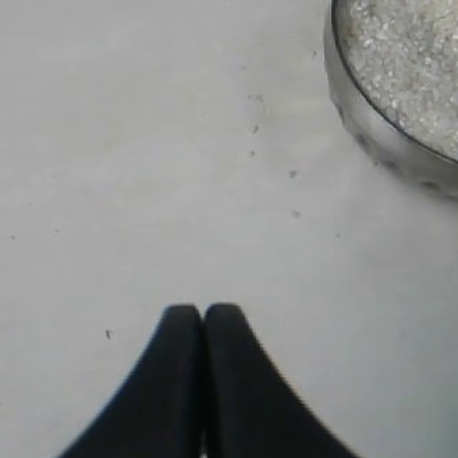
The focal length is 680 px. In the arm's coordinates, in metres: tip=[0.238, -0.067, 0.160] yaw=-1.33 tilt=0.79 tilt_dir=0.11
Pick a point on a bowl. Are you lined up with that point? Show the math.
Bowl: pixel (441, 174)
Spot straight below the gripper: (141, 430)
Error right in the picture ≈ 0.114 m
Error up in the picture ≈ 0.095 m
Picture right, in the arm's axes = (cos(yaw), sin(yaw)) = (cos(-1.33), sin(-1.33)) = (0.238, -0.971)
Picture up, in the arm's axes = (-sin(yaw), cos(yaw)) = (0.971, 0.238)
Move = error right × picture right + error up × picture up = 0.114 × (0.238, -0.971) + 0.095 × (0.971, 0.238) = (0.119, -0.088) m
New position = tip + move = (0.238, -0.067) + (0.119, -0.088) = (0.357, -0.155) m
Length of the move = √(0.119² + (-0.088)²) = 0.148 m
Lined up (within 0.02 m)? 0.148 ≥ 0.02, so no
